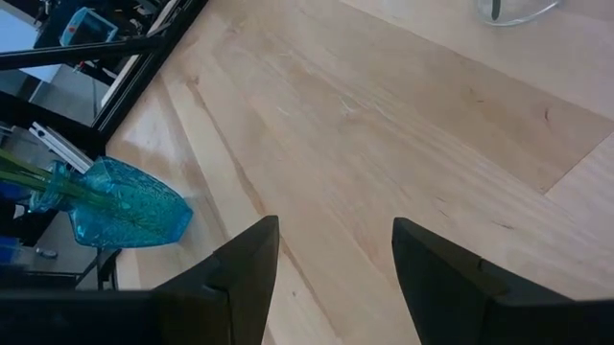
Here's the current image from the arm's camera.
How far forward until the jaws are level with the blue vase? I need it in cm. Tell me briefly.
Roughly 15.2 centimeters ahead of the tips.
Which way, and how far, should the hand shift sideways to be centered on the blue vase? I need it in cm. Tell me briefly.
About 17.2 centimeters to the left.
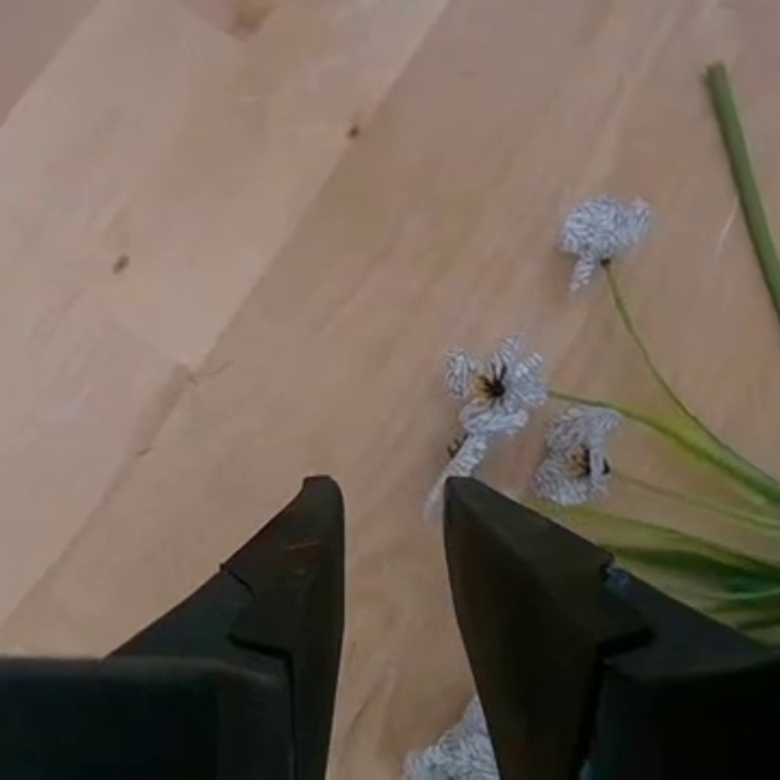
How far forward until the jaws are level with the stem seen at 722,96? I need it in cm. Tell me briefly.
Roughly 16.6 centimeters ahead of the tips.
Which way, and how far, should the hand shift sideways to be centered on the stem seen at 722,96? I need it in cm. Tell me briefly.
About 12.6 centimeters to the right.
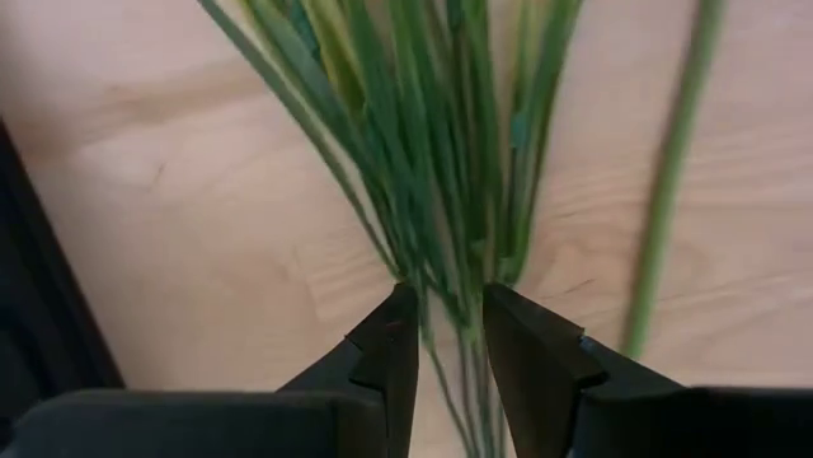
How far forward until the jaws are level with the stem seen at 667,173? I need it in cm. Tell me briefly.
Roughly 2.8 centimeters ahead of the tips.
Which way, and how far, should the hand shift sideways to be centered on the stem seen at 667,173? I need it in cm. Tell me briefly.
About 6.9 centimeters to the right.
